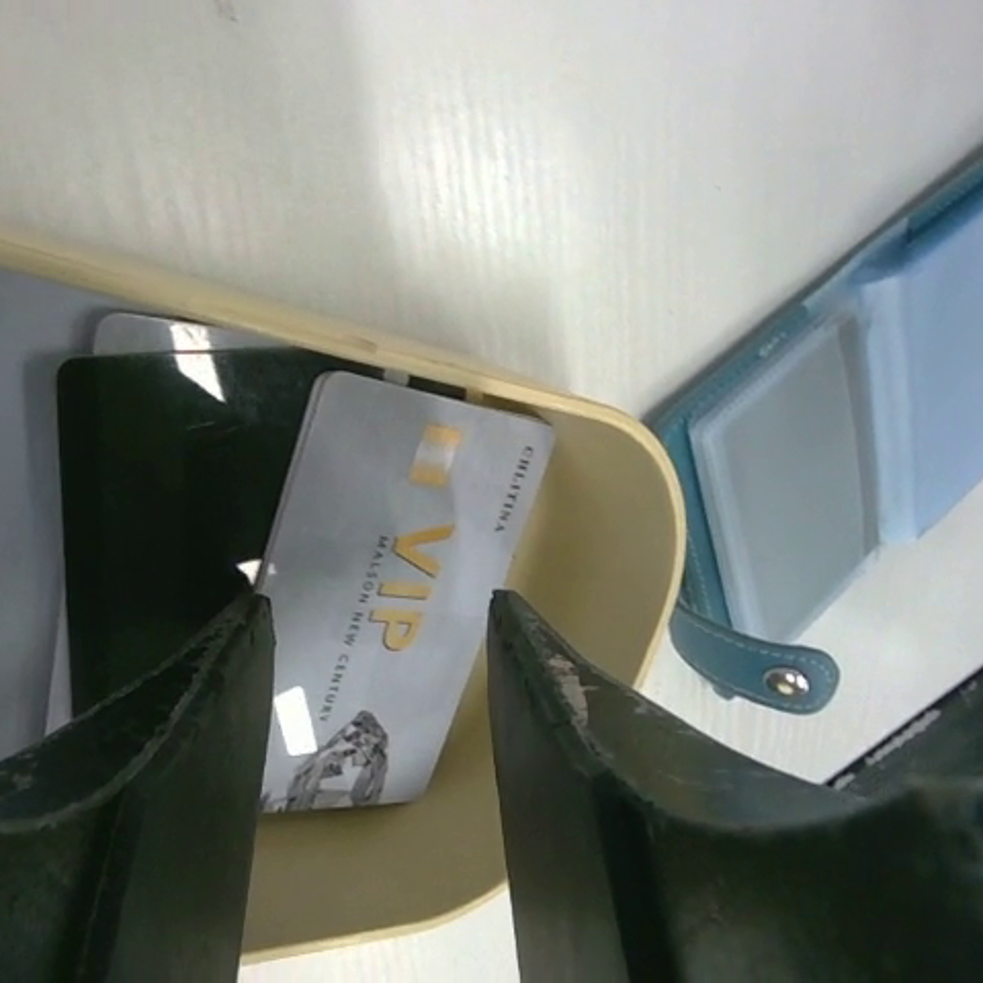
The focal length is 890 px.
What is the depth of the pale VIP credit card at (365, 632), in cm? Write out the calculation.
Actual size ≈ 8.3 cm
Opposite edges: (311, 808), (440, 397)
Size in pixels = √((440 − 311)² + (808 − 397)²) = 431 px
Depth = focal length × actual size / size in pixels = 890 × 8.3 / 431 = 17.1 cm
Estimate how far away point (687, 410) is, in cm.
21.1
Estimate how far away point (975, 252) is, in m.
0.239
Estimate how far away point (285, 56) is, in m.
0.137
